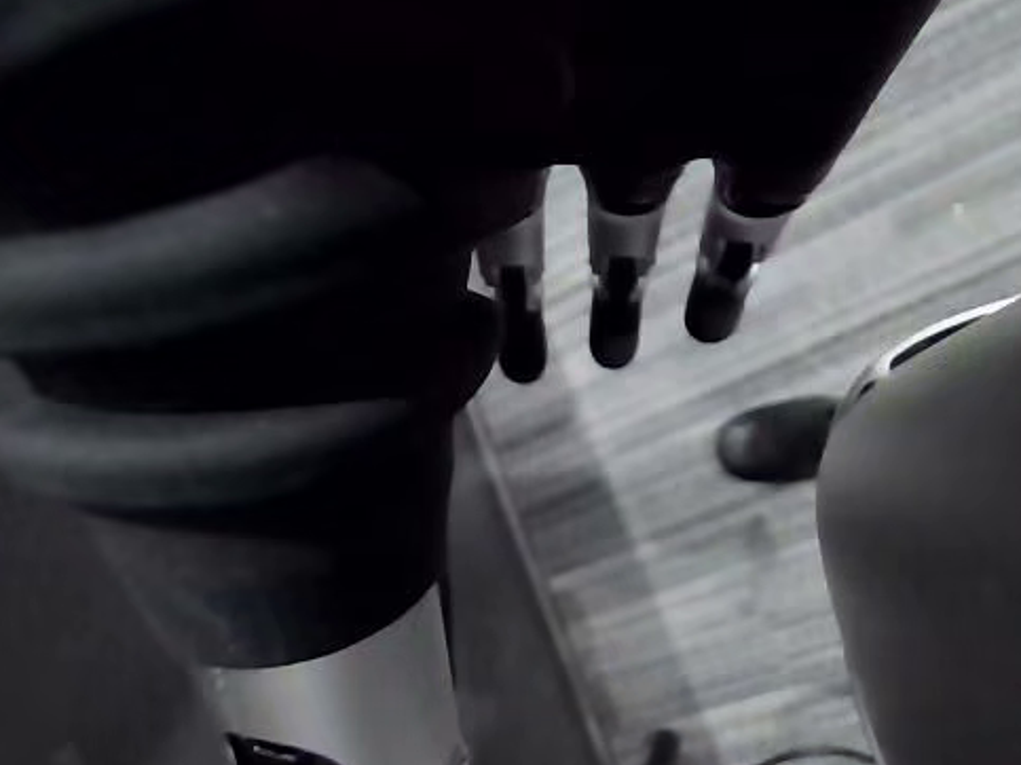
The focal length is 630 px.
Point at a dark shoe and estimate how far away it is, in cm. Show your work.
Pixel: (770, 442)
Edges: (776, 404), (776, 482)
Apparent span = 482 - 404 = 78 px
Physical span ≈ 6.9 cm
Distance from the camera = focal length * physical span / apparent span = 630 * 6.9 / 78 = 55.7 cm
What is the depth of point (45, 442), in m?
0.052
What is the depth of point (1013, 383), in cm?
15.2
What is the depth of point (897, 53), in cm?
8.9
